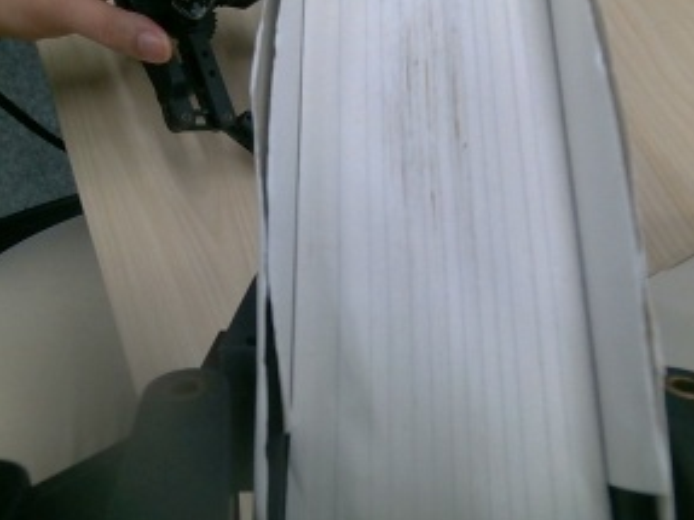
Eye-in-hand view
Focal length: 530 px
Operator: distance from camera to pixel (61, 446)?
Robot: 14.7 in
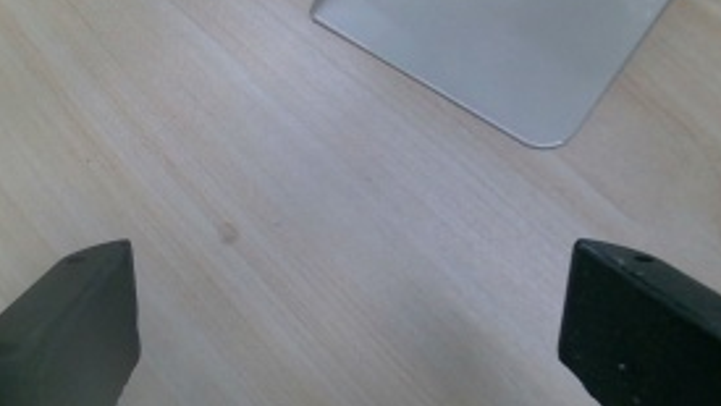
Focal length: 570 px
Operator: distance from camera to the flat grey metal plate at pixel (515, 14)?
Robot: 7.0 in
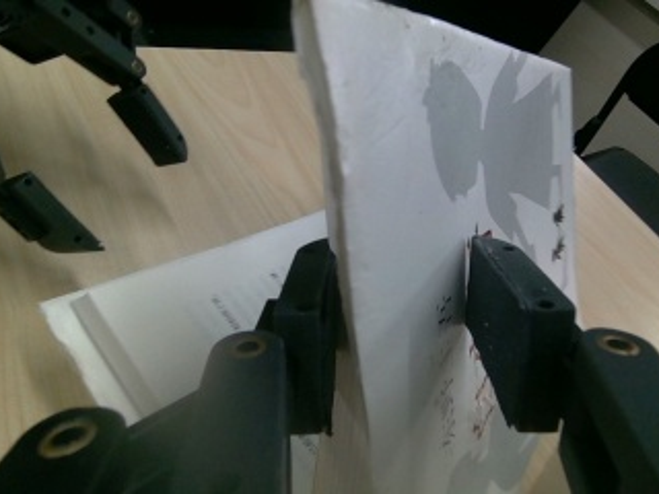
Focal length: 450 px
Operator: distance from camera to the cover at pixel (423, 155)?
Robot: 3.4 in
